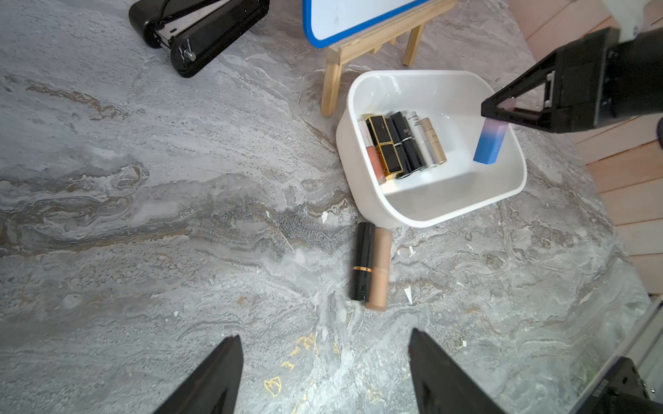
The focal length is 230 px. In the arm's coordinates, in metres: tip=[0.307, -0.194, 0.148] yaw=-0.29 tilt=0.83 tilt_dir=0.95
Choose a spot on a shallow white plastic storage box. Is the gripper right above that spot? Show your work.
Shallow white plastic storage box: pixel (447, 190)
Spot straight below the gripper: (276, 313)
Offset right in the picture ≈ 0.226 m
Offset up in the picture ≈ 0.142 m
Picture right, in the arm's axes = (cos(yaw), sin(yaw)) = (cos(-0.29), sin(-0.29)) = (0.958, -0.286)
Picture up, in the arm's axes = (-sin(yaw), cos(yaw)) = (0.286, 0.958)
Move = offset right · picture right + offset up · picture up = 0.226 · (0.958, -0.286) + 0.142 · (0.286, 0.958) = (0.257, 0.071) m
Goal = tip + move = (0.307, -0.194) + (0.257, 0.071) = (0.564, -0.123) m
Distance to move = √(0.257² + 0.071²) = 0.267 m
Lined up (within 0.02 m)? 0.267 ≥ 0.02, so no
